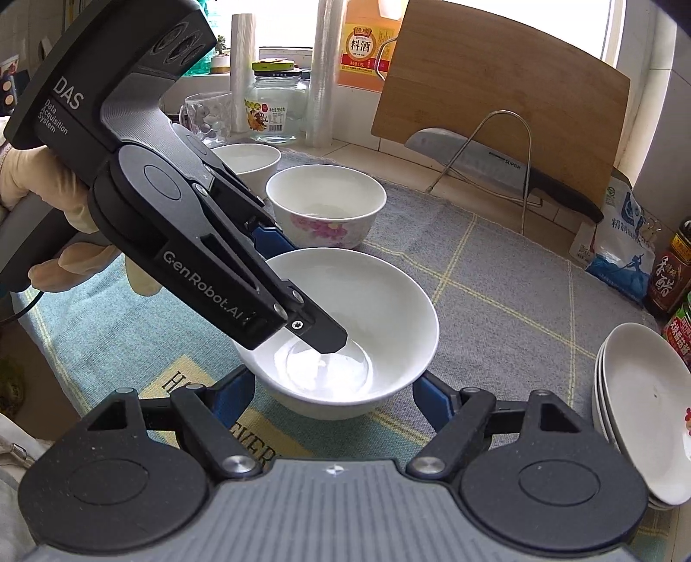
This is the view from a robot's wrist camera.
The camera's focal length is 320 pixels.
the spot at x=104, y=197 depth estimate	3.0 in
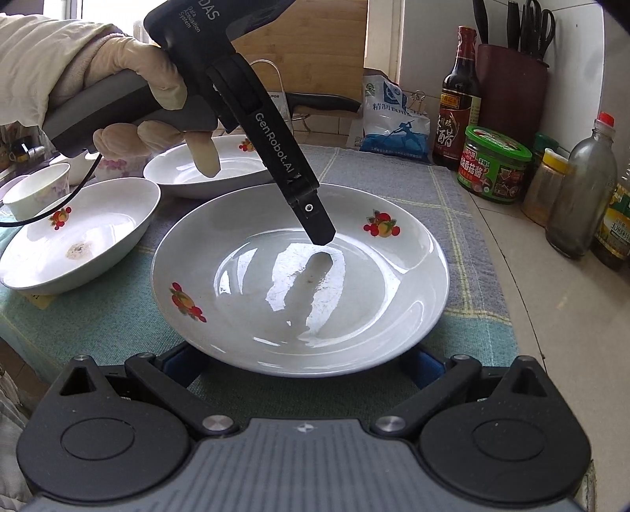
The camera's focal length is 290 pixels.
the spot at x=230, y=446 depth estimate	1.9 in
